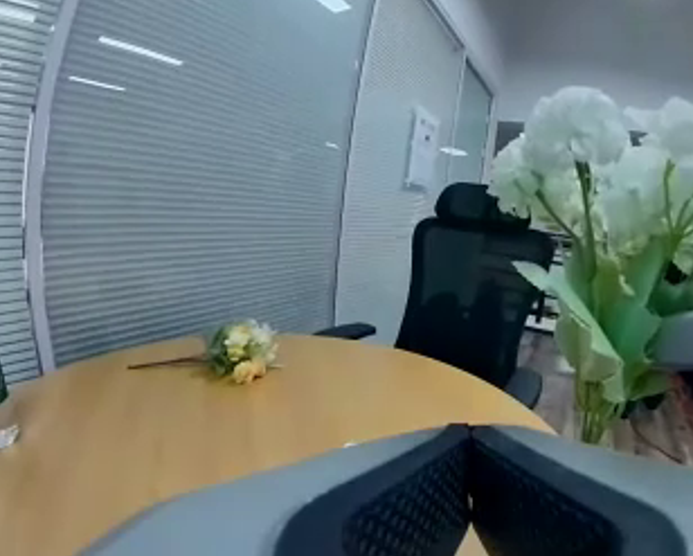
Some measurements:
What's the range from the camera to the spot at pixel <543, 201> in m?

0.131 m

What's the range from the camera to the spot at pixel <534, 336> in m?

2.955 m

What's the range from the camera to the spot at pixel <336, 41> in m?

1.238 m

What's the range from the camera to the spot at pixel <412, 422> in m?

0.573 m

What's the range from the camera to the spot at pixel <498, 1> in m?

2.361 m

